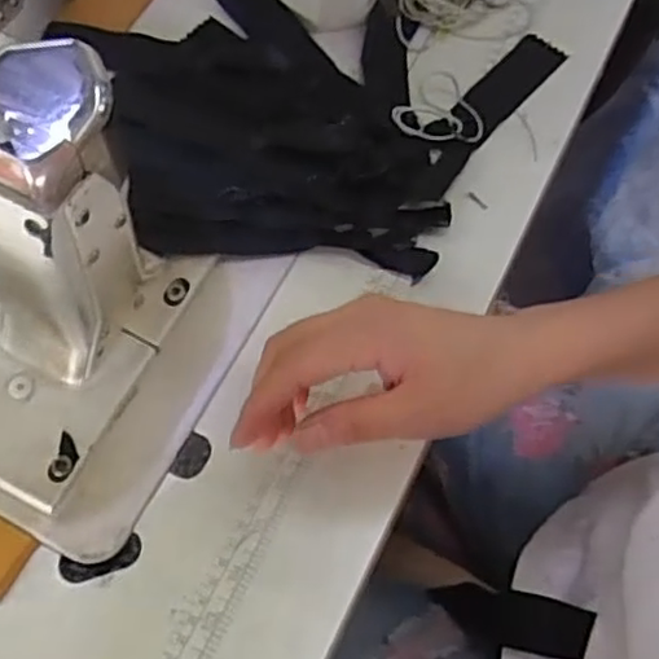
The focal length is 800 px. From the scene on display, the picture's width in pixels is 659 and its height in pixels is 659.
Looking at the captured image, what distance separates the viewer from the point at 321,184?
0.474 metres

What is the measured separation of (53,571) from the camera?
15.95 inches

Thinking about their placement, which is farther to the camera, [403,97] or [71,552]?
[403,97]

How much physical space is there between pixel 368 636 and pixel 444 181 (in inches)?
12.21

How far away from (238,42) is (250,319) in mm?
195

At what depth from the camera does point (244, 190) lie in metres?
0.473

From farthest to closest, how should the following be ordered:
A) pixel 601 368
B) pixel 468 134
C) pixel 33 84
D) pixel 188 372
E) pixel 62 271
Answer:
pixel 468 134 → pixel 188 372 → pixel 601 368 → pixel 62 271 → pixel 33 84

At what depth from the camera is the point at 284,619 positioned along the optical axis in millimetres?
394

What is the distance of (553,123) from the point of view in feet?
1.716

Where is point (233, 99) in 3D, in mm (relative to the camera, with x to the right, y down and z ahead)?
(-61, -147, 505)

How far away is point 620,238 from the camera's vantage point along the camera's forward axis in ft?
2.188

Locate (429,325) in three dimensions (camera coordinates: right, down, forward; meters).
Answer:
(0.045, -0.002, 0.370)

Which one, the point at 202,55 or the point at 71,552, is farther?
the point at 202,55

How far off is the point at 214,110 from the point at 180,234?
94 mm

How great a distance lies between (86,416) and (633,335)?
0.277 meters

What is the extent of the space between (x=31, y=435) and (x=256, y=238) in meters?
0.165

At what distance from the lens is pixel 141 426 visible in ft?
1.422

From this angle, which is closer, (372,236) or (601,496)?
(372,236)

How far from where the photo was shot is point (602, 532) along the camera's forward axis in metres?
0.497

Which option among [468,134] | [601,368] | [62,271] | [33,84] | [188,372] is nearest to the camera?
[33,84]

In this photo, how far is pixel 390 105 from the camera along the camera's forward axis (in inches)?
20.46

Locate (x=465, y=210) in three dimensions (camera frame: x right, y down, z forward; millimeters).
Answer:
(83, -73, 493)

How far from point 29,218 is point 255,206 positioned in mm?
186
